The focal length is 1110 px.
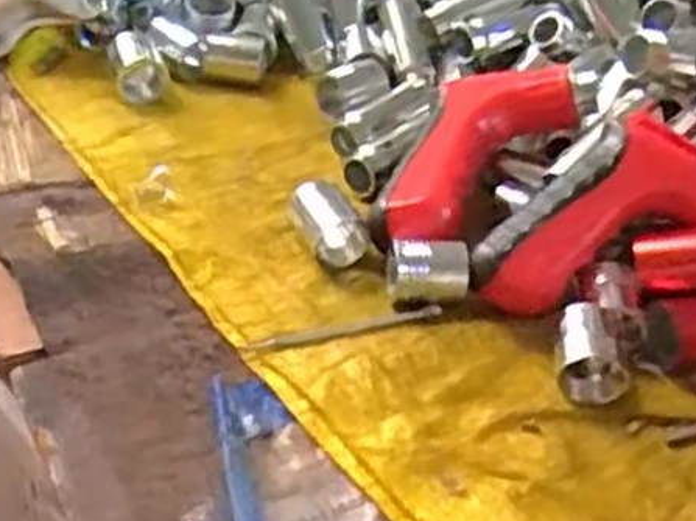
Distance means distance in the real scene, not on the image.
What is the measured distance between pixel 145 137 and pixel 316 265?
127mm

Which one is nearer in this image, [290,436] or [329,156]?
[290,436]

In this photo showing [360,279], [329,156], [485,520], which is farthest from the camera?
[329,156]

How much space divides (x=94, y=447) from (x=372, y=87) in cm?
26.9

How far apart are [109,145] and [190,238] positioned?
8.3cm

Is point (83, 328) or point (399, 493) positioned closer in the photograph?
point (399, 493)

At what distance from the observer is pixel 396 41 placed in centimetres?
64.2

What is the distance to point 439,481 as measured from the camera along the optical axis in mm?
425

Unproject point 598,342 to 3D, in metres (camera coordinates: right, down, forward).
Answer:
(0.105, 0.035, 0.468)

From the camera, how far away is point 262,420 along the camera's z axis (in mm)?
438

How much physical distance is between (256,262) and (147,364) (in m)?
0.081

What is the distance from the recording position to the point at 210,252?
0.518 meters

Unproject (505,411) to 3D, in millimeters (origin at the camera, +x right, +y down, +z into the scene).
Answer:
(65, 62, 459)

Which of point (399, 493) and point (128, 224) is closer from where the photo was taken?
point (399, 493)

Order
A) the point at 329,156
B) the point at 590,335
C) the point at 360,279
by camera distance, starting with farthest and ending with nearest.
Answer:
the point at 329,156 > the point at 360,279 > the point at 590,335

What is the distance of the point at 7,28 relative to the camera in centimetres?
61.2

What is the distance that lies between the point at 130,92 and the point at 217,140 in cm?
6.9

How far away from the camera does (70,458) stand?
0.421 metres

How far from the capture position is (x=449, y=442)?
44.1cm

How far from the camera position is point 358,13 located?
653 millimetres

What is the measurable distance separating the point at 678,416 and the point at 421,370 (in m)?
0.109

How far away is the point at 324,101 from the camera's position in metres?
0.614

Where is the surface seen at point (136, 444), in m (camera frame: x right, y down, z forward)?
(-0.081, 0.070, 0.430)
